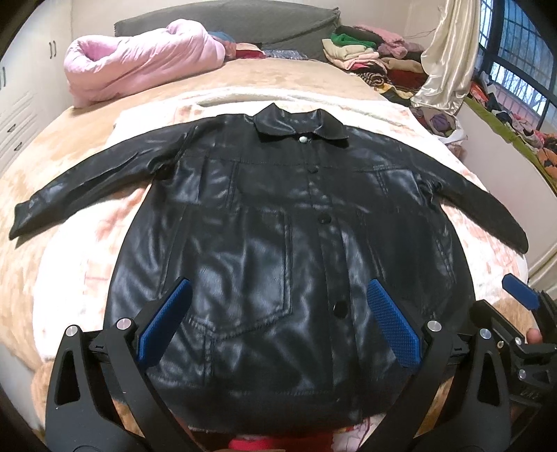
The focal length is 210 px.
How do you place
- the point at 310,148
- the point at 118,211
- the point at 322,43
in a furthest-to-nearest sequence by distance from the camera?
1. the point at 322,43
2. the point at 310,148
3. the point at 118,211

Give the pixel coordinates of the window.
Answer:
[515,59]

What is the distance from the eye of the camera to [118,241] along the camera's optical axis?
8.07 inches

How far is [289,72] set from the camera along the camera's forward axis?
0.94 m

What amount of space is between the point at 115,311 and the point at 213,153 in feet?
0.88

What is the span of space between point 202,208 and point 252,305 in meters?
0.13

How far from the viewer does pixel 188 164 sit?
0.29 meters

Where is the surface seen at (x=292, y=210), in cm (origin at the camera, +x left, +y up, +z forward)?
(-1.7, 1.3, 25.7)

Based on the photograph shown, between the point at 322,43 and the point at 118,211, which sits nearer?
the point at 118,211

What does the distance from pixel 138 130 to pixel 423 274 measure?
0.61m

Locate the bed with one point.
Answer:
[75,255]

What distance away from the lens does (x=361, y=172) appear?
1.107 feet

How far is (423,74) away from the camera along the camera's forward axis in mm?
1228

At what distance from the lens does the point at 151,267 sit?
18.0 cm

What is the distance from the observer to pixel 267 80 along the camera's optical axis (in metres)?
0.77

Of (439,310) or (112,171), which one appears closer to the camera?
(439,310)

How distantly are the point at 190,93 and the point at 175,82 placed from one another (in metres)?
0.37

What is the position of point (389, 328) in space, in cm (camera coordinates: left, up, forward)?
(-5.0, -4.8, 7.9)

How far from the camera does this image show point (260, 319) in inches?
6.71
